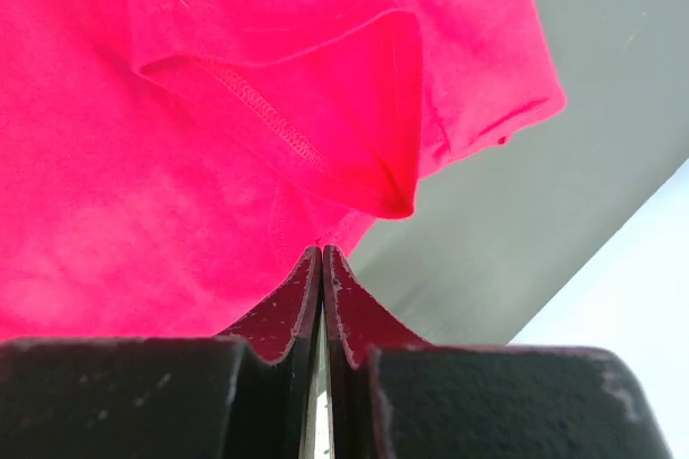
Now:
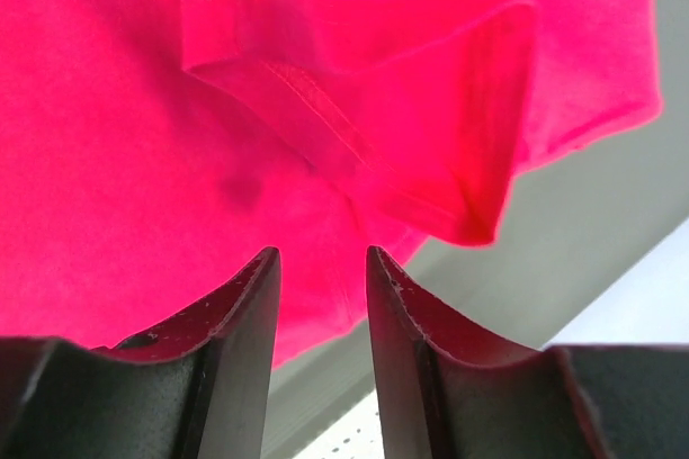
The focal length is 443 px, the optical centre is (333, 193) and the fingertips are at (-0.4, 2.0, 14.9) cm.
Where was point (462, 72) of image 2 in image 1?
[374, 73]
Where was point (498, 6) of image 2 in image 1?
[381, 12]
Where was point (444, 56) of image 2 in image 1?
[358, 61]
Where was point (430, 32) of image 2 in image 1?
[327, 34]
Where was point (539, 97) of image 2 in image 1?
[453, 95]
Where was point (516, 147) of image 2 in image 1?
[421, 132]
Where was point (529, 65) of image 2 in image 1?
[422, 62]
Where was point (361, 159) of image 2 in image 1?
[293, 146]
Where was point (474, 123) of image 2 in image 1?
[389, 114]
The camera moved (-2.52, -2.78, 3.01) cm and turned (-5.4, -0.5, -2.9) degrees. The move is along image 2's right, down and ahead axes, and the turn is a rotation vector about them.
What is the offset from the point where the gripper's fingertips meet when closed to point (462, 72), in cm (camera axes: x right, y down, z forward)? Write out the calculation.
Same point in image 1: (374, 73)
Lens distortion: small
Without the rotation = (374, 73) rotated by (5.4, 0.5, 2.9) degrees = (387, 29)
Parallax in x = 387 - 462 = -75 px
Pixels from centre = 387 - 333 = 54 px
Depth = (focal length × move right - pixels from centre × move ahead) / parallax = (443 × (-2.52) - 54 × 3.01) / (-75) = (-1116.36 - 162.54) / (-75) = -1278.9 / (-75) = 17.1 cm
Right of the camera = (x - centre x) × depth / focal length = (462 - 333) × 17.1 / 443 = 5.0 cm
Down from the camera = (y - centre y) × depth / focal length = (72 - 193) × 17.1 / 443 = -4.7 cm
From the fingertips = (right, down, depth) - fingertips = (5.0, -4.7, 17.1) - (-0.4, 2.0, 14.9) = (5.4, -6.7, 2.2) cm
Between the fingers? no
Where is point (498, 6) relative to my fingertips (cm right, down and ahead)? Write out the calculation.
Same point in image 1: (381, 12)
Lens distortion: small
Without the rotation = (381, 12) rotated by (5.4, 0.5, 2.9) degrees = (398, -36)
Parallax in x = 398 - 498 = -100 px
Pixels from centre = 398 - 333 = 65 px
Depth = (focal length × move right - pixels from centre × move ahead) / parallax = (443 × (-2.52) - 65 × 3.01) / (-100) = (-1116.36 - 195.65) / (-100) = -1312.01 / (-100) = 13.1 cm
Right of the camera ≈ 5.0 cm
Down from the camera ≈ -5.7 cm
From the fingertips = (right, down, depth) - fingertips = (5.0, -5.7, 13.1) - (-0.4, 2.0, 14.9) = (5.4, -7.7, -1.8) cm
Between the fingers? no
